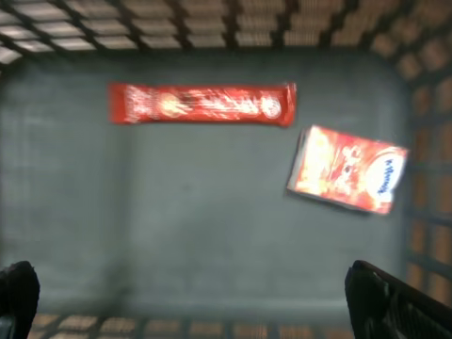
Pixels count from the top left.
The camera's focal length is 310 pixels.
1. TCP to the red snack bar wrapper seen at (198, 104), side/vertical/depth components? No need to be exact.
right: 0 cm, then up: 1 cm, then forward: 19 cm
